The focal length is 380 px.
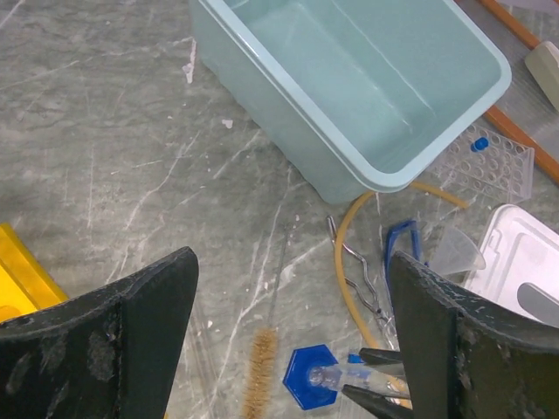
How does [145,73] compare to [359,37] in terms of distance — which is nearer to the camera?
[145,73]

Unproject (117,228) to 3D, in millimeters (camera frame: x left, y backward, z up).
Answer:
(160, -386, -19)

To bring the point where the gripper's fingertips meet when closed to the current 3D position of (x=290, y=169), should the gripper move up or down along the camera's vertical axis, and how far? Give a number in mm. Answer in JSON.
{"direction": "up", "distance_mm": 65}

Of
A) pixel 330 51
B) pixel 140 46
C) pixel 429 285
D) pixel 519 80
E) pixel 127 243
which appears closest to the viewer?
pixel 429 285

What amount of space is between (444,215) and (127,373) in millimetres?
441

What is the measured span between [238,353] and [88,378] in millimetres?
314

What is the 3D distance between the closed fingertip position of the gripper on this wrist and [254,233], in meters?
0.262

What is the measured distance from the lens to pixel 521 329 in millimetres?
71

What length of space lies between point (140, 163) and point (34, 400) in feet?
1.208

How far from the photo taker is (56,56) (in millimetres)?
425

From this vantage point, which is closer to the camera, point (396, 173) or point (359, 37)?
point (396, 173)

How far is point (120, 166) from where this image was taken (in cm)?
40.5

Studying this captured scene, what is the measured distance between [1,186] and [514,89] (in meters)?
0.658

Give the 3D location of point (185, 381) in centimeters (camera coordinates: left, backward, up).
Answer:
(8.8, -35.9, -16.1)

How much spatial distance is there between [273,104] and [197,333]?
0.235m

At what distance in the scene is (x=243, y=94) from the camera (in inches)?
16.30

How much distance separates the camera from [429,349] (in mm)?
97

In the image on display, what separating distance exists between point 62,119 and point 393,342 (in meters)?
0.424

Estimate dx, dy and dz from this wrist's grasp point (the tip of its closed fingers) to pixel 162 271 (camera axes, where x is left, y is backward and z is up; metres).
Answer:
(0.041, 0.032, 0.000)

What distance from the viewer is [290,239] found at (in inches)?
16.36

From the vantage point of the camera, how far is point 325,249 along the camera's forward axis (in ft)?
1.376

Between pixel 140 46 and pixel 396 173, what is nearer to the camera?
pixel 396 173

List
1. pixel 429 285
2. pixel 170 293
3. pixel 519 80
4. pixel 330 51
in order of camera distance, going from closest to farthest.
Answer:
pixel 429 285
pixel 170 293
pixel 330 51
pixel 519 80

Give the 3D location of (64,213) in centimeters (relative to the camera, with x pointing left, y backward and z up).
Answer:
(20.9, -38.1, -0.4)

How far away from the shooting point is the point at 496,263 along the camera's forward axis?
0.439 m

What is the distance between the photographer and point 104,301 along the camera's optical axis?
0.093m

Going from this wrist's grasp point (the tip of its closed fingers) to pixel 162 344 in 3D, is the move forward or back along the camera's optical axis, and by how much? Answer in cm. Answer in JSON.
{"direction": "back", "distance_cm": 3.4}
